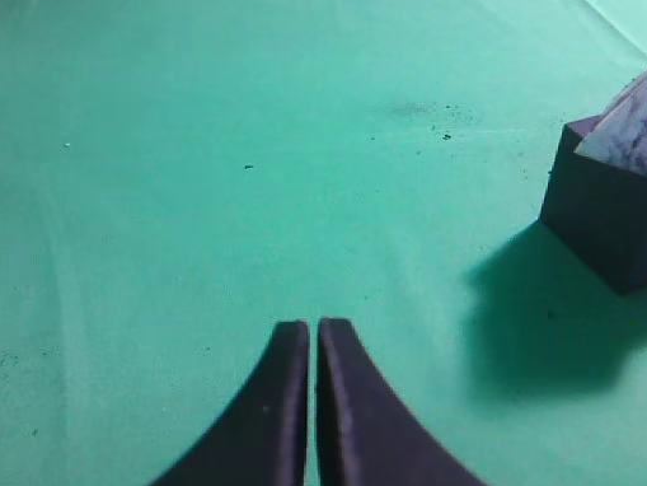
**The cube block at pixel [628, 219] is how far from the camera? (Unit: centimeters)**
Roughly 27.2 centimeters.

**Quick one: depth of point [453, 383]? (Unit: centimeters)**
Roughly 26.0 centimeters.

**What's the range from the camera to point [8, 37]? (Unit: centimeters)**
Roughly 48.7 centimeters.

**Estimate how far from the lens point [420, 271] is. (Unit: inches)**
Approximately 12.0 inches.

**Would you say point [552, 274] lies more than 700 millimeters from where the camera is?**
nope

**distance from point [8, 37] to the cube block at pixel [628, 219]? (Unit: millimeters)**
Estimated: 464 millimeters.

